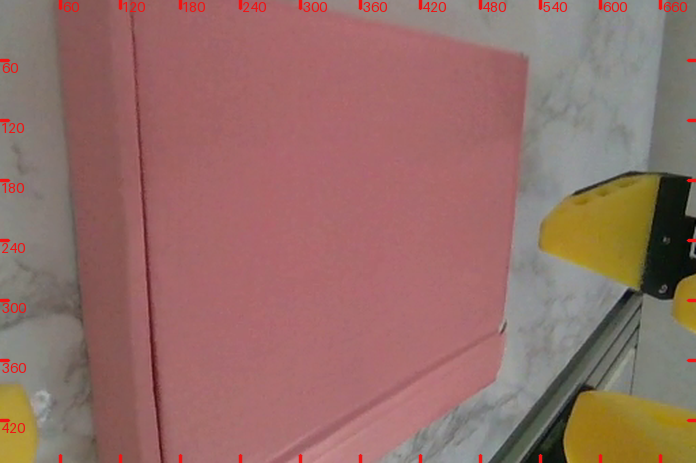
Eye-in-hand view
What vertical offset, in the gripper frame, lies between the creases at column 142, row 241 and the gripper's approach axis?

up by 1.7 cm

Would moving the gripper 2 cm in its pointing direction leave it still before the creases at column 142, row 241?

yes

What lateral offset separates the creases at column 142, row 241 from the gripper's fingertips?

left by 3.5 cm

